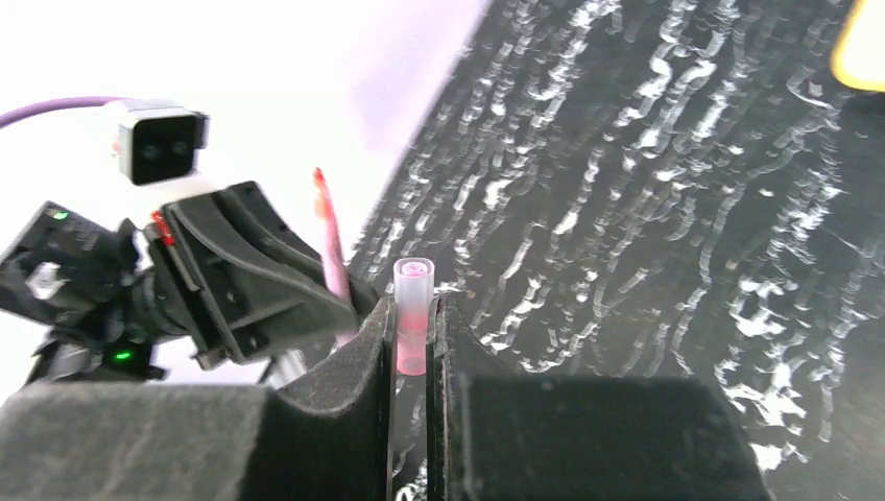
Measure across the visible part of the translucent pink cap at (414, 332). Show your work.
True size ≈ 3.8 cm
Endpoints: (414, 258), (414, 375)
Size in pixels = 375 − 258 = 117 px
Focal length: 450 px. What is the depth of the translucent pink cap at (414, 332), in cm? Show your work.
Depth = focal length × true size ÷ size in pixels = 450 × 3.8 ÷ 117 = 14.6 cm
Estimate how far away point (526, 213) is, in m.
0.50
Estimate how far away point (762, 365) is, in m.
0.29
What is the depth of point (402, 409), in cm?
51.8
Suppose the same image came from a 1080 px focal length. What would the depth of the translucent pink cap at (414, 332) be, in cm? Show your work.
Depth = focal length × true size ÷ size in pixels = 1080 × 3.8 ÷ 117 = 35.1 cm
